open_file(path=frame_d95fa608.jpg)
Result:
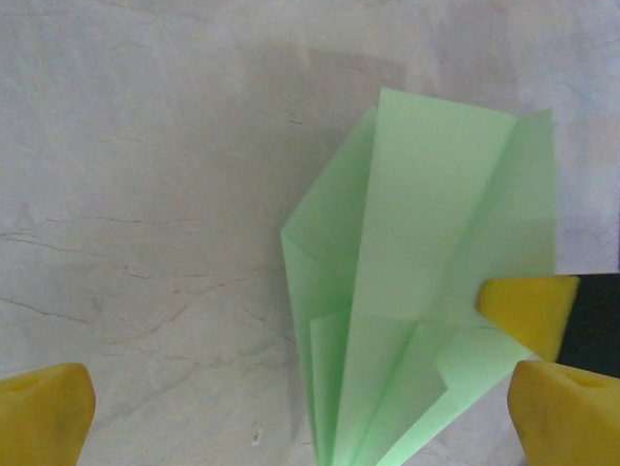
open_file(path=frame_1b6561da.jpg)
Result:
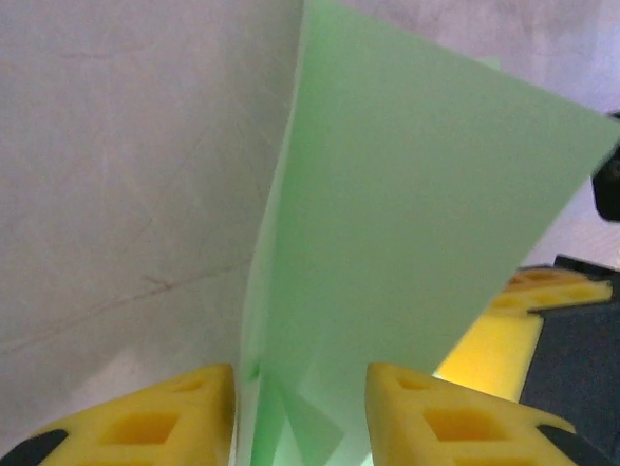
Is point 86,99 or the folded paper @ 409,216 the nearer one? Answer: point 86,99
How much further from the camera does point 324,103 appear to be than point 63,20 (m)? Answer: approximately 0.043 metres
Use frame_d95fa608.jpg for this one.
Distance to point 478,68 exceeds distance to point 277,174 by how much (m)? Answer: approximately 0.138 metres
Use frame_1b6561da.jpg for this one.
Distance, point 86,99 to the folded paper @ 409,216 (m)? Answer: approximately 0.082 metres
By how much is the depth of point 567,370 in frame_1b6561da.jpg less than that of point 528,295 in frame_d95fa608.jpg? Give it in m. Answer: 0.050 metres
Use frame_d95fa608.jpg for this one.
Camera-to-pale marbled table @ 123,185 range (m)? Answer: approximately 0.170 metres
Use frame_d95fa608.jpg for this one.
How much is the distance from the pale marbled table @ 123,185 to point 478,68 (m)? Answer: approximately 0.317 metres
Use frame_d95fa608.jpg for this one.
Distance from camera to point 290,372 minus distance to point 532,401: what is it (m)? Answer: approximately 0.139 metres
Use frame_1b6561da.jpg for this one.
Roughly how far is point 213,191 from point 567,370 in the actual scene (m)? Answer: approximately 0.110 metres
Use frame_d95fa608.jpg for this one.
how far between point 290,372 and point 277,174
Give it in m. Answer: approximately 0.107 metres
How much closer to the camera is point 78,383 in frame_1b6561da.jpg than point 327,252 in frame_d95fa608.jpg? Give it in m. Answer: 0.144 metres
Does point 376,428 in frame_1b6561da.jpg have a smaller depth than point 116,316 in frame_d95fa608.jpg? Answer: yes
